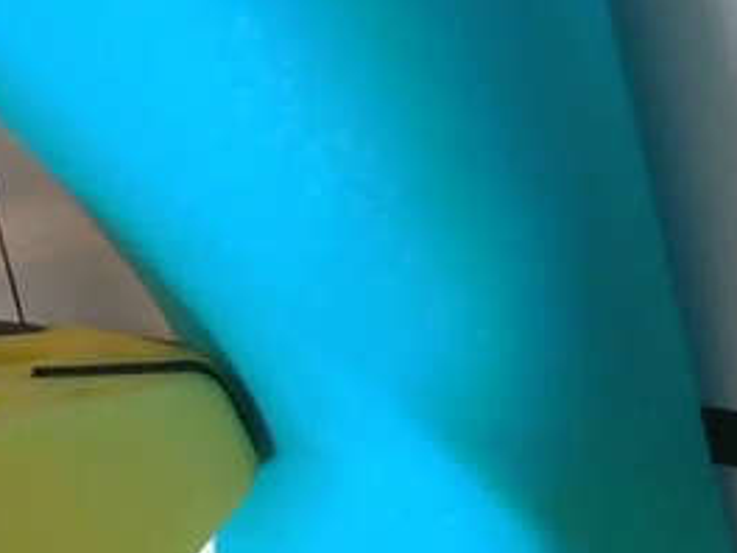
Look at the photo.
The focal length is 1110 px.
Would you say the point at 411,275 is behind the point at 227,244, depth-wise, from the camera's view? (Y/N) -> N.
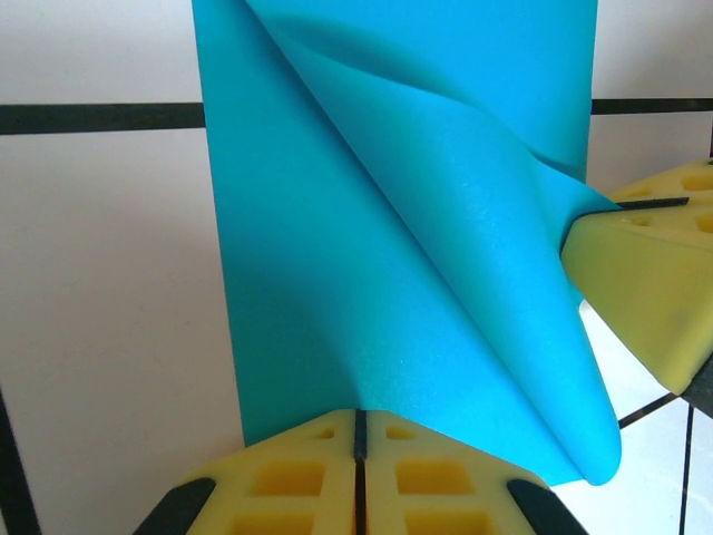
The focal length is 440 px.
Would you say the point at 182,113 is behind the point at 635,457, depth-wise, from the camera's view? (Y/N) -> N.
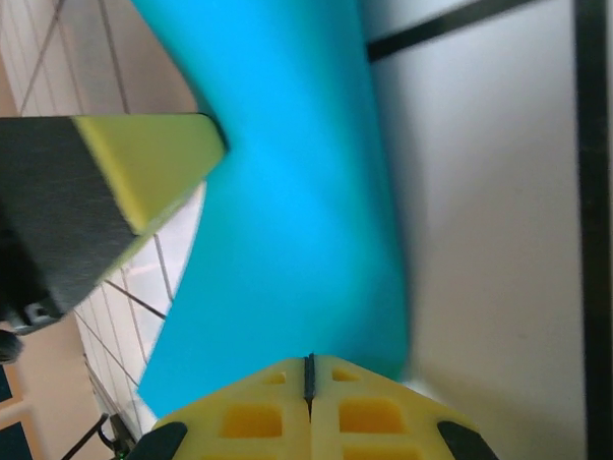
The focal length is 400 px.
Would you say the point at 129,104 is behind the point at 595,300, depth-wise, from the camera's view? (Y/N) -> Y.
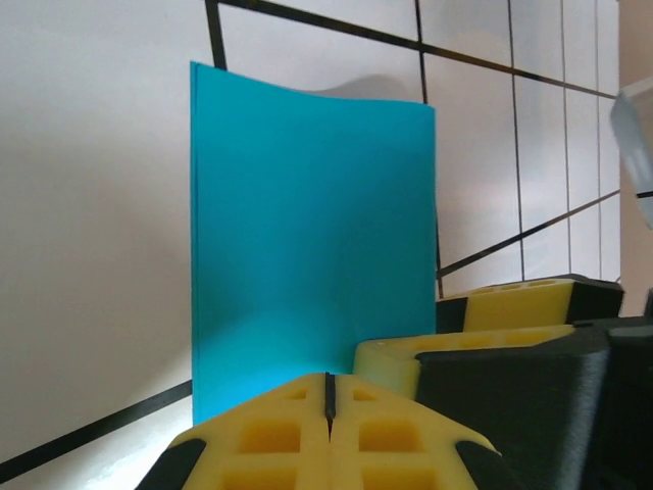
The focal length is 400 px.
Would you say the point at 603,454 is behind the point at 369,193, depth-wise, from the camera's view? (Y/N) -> N.
